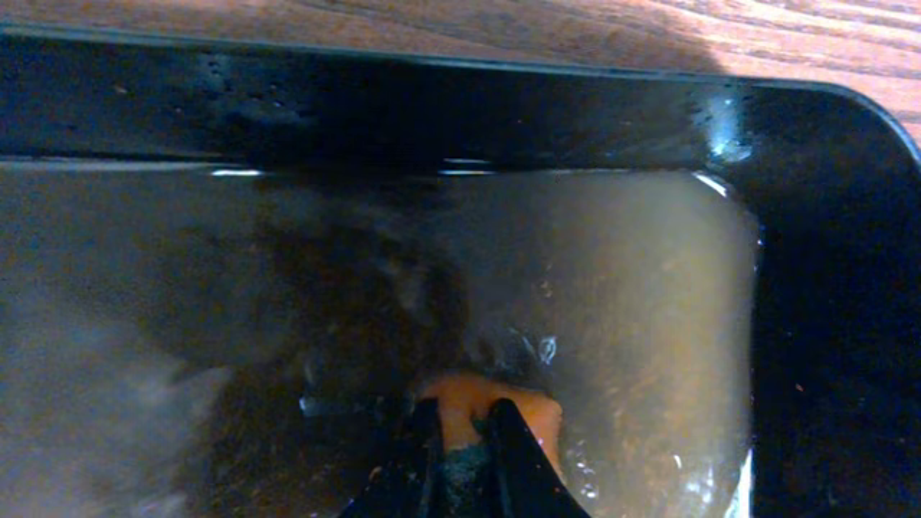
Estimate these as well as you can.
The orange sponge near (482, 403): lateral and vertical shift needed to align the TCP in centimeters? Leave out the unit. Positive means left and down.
(-0.5, -0.5)
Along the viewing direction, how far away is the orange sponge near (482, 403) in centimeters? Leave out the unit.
9.4
